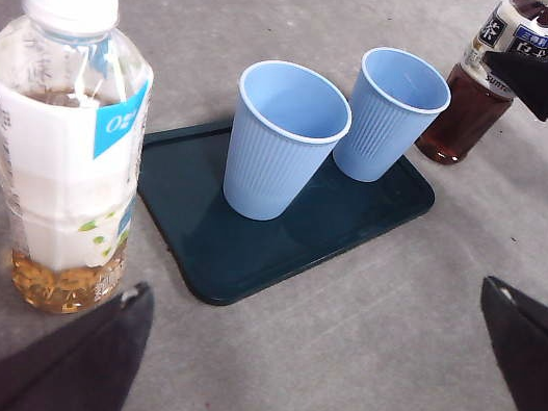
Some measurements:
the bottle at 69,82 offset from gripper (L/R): 9.4 cm left
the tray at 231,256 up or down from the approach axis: down
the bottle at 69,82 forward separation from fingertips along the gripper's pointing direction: 7.3 cm
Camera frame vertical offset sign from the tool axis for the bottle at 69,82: up
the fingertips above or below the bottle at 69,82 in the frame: below
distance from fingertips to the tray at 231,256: 24.2 cm
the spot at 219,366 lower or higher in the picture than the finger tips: lower
